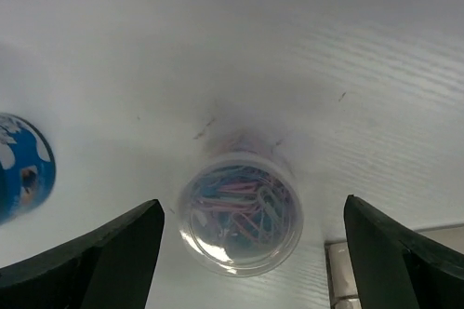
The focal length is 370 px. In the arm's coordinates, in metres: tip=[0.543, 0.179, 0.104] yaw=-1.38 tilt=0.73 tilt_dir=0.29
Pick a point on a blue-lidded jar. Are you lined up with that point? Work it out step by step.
Blue-lidded jar: pixel (10, 163)
Where the gripper would land if it went straight down: (259, 191)
Gap right in the image ≈ -0.127 m
Gap up in the image ≈ 0.012 m
Image right, in the arm's axes = (cos(yaw), sin(yaw)) = (cos(-1.38), sin(-1.38)) = (0.190, -0.982)
Image up, in the arm's axes = (-sin(yaw), cos(yaw)) = (0.982, 0.190)
Move = gap right × image right + gap up × image up = -0.127 × (0.190, -0.982) + 0.012 × (0.982, 0.190) = (-0.012, 0.127) m
New position = tip + move = (0.543, 0.179) + (-0.012, 0.127) = (0.531, 0.306) m
Distance to move = √((-0.012)² + 0.127²) = 0.128 m
Lined up (within 0.02 m)? 0.128 ≥ 0.02, so no
